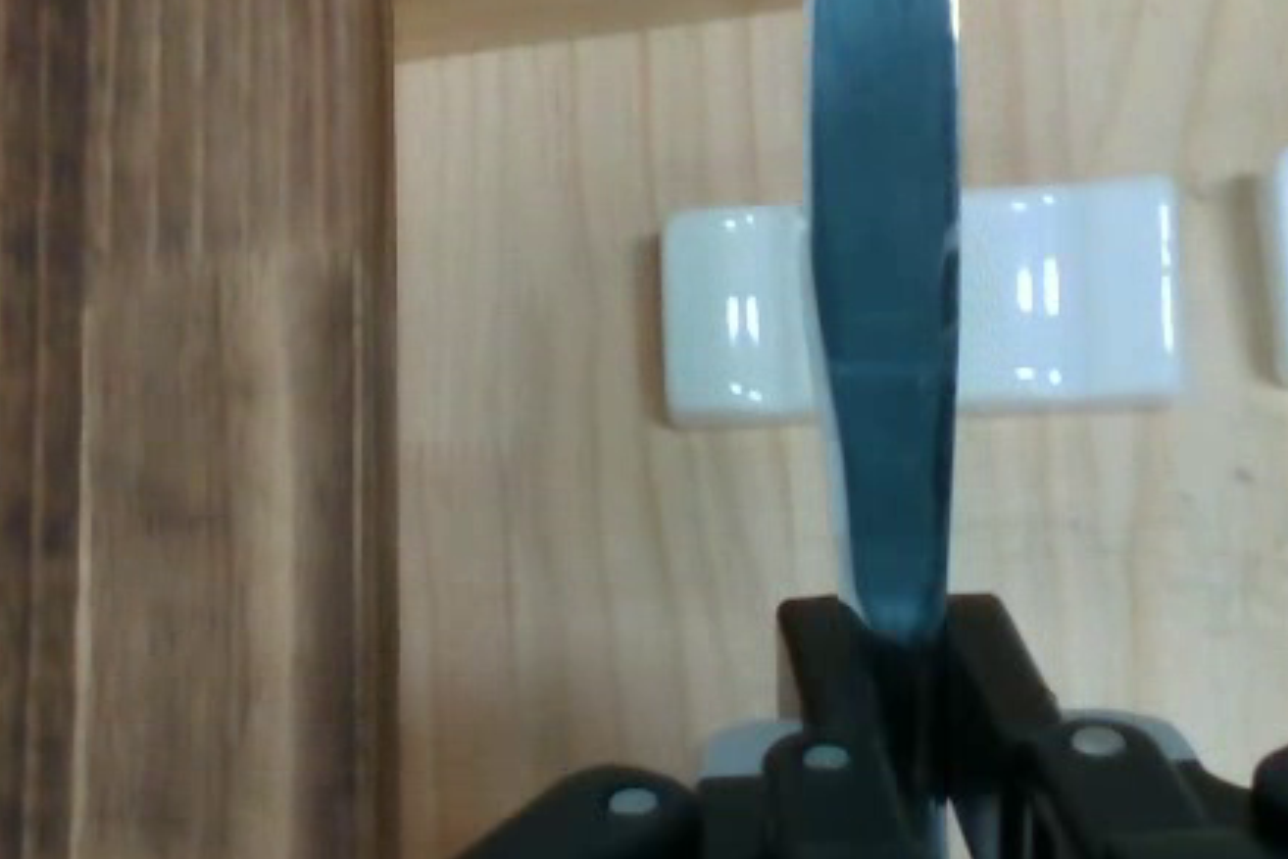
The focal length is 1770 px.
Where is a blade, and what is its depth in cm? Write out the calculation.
Location: (886, 25)
Edges: (810, 213), (957, 213)
Apparent span = 957 - 810 = 147 px
Actual span ≈ 1.4 cm
Depth = focal length * actual span / apparent span = 1770 * 1.4 / 147 = 16.9 cm
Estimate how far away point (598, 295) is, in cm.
39.0
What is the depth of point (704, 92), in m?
0.394
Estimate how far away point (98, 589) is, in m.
0.287
